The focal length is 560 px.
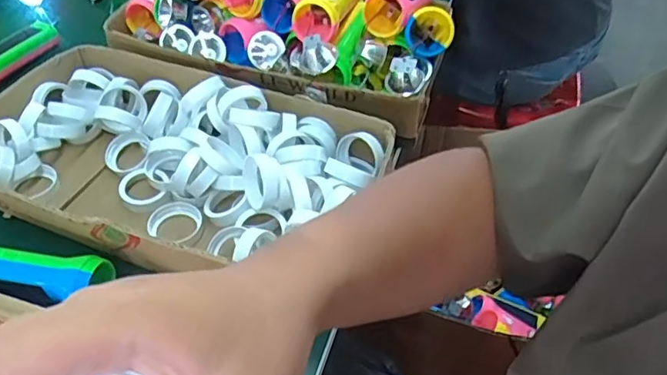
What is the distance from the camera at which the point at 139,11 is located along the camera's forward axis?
0.706 meters

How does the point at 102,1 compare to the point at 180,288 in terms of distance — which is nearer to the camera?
the point at 180,288

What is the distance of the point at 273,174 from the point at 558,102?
0.818 m

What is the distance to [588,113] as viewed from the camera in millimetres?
333

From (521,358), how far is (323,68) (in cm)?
37.3

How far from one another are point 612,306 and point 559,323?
0.100 ft

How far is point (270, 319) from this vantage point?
19.7 centimetres

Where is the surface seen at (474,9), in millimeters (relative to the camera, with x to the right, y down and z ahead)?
(243, -309, 980)

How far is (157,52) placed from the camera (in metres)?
0.655

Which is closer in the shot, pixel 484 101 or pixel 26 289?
pixel 26 289

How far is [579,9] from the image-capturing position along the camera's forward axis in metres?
0.995

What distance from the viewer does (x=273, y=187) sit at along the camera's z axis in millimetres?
519

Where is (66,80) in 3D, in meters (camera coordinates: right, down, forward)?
(-0.316, -0.127, 0.646)

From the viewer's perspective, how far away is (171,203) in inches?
22.40

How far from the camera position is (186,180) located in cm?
57.4

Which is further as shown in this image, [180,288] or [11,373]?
[180,288]

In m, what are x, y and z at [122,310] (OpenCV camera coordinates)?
(-0.063, 0.037, 0.164)

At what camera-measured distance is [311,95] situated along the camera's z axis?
61.7 centimetres

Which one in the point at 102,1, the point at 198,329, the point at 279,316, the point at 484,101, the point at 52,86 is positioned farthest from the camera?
the point at 484,101

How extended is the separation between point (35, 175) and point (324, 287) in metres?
0.489

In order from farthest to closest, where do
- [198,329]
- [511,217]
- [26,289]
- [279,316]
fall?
[26,289] > [511,217] > [279,316] > [198,329]

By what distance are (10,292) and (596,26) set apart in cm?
101.5
